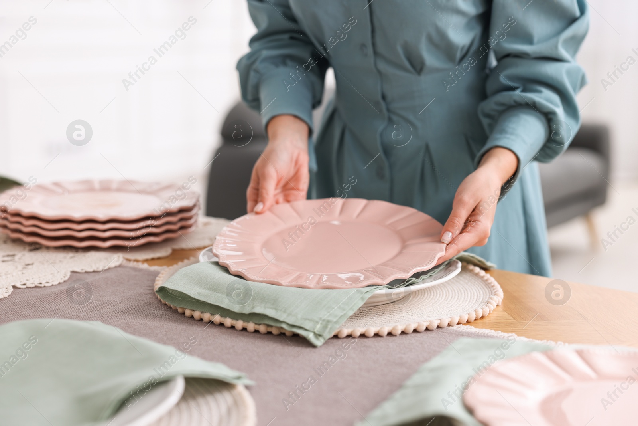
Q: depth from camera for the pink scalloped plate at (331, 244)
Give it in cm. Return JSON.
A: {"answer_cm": 104.3}
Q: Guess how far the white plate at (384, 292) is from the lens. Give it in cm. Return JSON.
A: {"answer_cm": 91.0}
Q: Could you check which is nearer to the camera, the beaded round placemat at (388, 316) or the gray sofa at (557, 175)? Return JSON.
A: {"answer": "beaded round placemat"}
